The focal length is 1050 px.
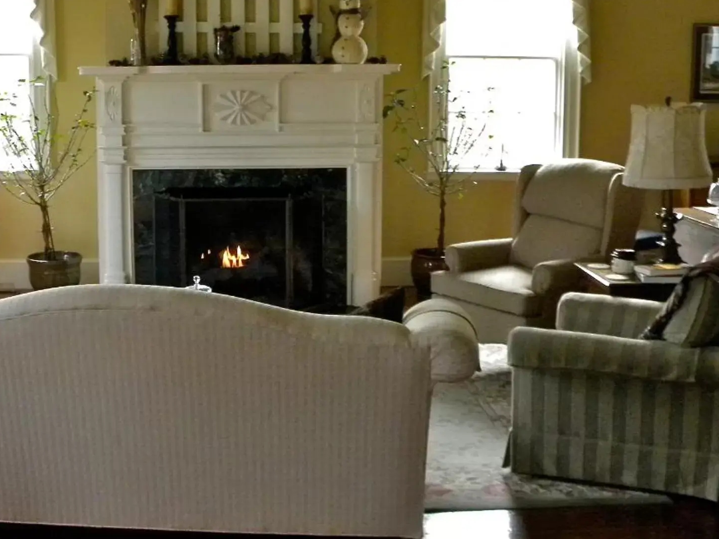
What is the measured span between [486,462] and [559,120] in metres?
3.59

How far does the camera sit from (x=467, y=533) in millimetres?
3395

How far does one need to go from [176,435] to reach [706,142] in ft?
17.2

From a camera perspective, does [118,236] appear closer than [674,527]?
No

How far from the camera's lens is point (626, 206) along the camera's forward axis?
530 cm

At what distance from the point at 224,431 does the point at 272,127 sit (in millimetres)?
3372

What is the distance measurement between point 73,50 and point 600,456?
445cm

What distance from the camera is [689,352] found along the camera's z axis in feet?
11.6

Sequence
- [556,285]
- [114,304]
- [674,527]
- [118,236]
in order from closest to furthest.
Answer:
[114,304] < [674,527] < [556,285] < [118,236]

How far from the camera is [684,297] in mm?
3562

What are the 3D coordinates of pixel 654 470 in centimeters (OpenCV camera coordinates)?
(99, 68, 369)

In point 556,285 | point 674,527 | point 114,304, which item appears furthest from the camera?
point 556,285

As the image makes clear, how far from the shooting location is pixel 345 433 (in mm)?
2903

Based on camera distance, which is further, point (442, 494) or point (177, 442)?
point (442, 494)

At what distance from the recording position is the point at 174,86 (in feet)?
19.4

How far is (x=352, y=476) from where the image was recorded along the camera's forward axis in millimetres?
2954

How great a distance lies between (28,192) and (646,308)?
422cm

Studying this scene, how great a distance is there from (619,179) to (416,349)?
2.79 meters

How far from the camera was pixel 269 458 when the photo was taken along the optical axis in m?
2.93

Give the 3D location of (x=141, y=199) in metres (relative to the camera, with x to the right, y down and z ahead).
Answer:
(-1.28, -0.41, 6.07)

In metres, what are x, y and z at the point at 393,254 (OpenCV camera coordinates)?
(0.23, -0.10, 7.04)

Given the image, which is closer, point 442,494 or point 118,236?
point 442,494

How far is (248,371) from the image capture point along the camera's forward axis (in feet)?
9.21
